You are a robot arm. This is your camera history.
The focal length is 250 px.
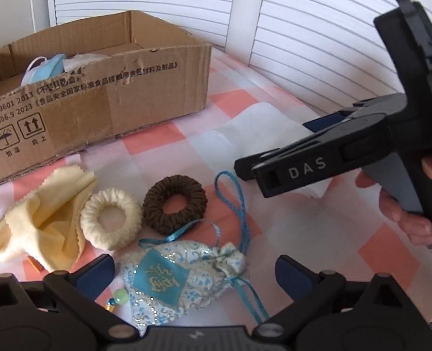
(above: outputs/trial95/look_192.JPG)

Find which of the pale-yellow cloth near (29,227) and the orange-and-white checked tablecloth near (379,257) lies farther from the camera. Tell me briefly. Looks like the orange-and-white checked tablecloth.
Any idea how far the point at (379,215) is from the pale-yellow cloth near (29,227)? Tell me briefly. Around 0.274 m, point to point.
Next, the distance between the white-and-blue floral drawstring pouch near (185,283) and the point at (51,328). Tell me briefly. roughly 0.079 m
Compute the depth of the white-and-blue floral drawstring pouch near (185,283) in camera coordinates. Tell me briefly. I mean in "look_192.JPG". 0.119 m.
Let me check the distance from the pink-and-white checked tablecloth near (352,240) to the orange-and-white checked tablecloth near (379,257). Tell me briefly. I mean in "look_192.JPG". I'd say 0.031 m.
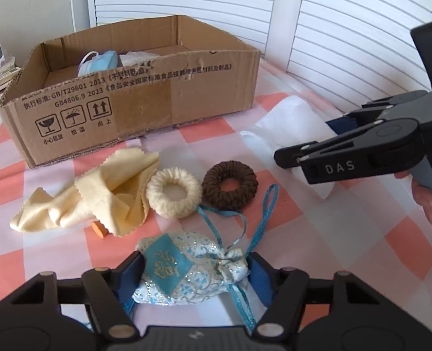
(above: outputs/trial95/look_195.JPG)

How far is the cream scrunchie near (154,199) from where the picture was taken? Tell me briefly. 0.173 m from the camera.
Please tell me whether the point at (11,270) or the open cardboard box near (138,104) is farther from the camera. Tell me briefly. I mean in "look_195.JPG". My answer is the open cardboard box near (138,104).
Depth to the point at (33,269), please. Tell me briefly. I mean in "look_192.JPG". Close to 0.129 m.
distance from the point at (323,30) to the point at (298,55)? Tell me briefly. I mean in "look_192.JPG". ~0.065 m
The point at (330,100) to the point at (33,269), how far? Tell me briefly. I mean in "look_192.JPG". Straight line: 0.448 m.
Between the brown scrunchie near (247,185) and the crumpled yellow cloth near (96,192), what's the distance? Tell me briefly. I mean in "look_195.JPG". Straight line: 0.112 m.
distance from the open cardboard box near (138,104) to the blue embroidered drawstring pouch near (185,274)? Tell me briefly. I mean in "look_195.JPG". It comes to 0.157 m.
